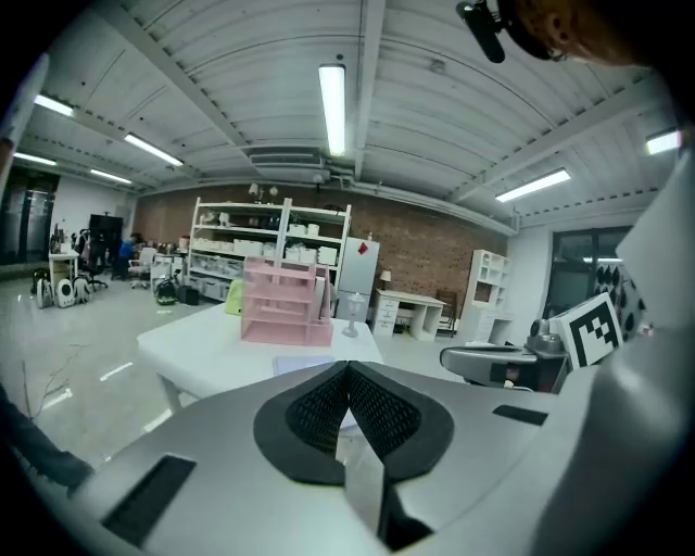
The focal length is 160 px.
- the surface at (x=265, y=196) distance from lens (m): 2.98
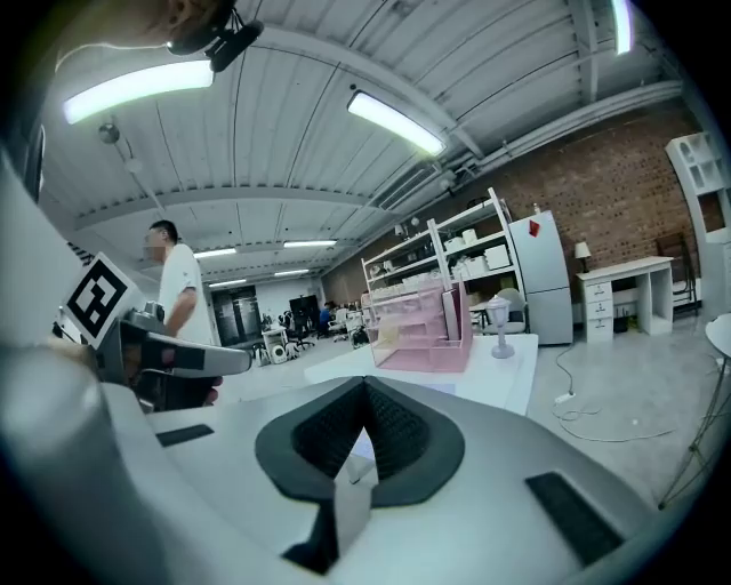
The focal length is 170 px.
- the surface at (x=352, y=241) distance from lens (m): 5.04
